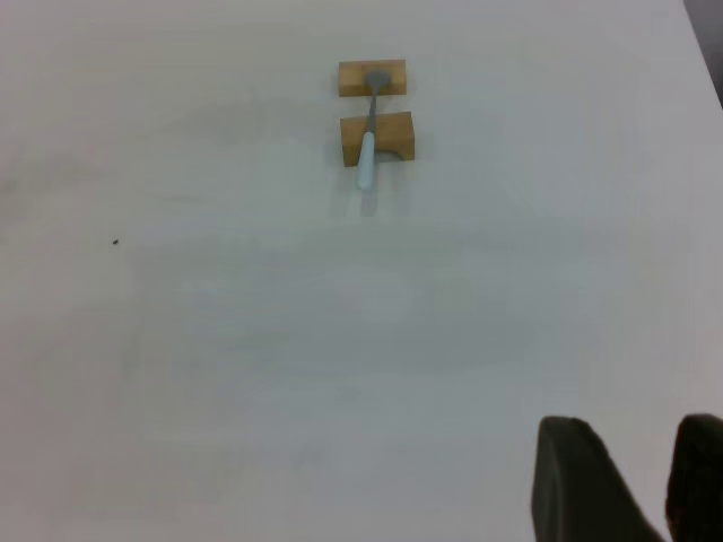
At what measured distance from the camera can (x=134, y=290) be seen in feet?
1.759

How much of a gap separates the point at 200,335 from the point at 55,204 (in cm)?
18.3

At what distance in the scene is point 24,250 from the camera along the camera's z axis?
1.836ft

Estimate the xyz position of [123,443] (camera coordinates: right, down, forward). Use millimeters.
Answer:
(-160, 115, 477)

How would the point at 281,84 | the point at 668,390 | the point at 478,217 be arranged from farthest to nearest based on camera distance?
1. the point at 281,84
2. the point at 478,217
3. the point at 668,390

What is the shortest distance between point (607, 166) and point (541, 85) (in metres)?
0.102

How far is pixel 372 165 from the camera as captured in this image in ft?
1.802

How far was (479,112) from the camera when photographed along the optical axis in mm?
607

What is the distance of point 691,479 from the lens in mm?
120

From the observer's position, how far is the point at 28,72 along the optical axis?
657mm

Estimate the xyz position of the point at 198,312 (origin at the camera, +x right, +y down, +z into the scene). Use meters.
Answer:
(-0.120, 0.027, 0.524)

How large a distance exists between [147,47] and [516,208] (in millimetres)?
385

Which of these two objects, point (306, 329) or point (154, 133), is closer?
point (306, 329)

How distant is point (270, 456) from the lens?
18.39 inches

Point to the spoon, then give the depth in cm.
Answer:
[369,136], 55.6 cm

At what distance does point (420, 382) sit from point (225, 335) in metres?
0.149

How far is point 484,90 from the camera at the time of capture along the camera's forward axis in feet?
2.033

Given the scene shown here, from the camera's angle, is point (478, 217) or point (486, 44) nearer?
point (478, 217)
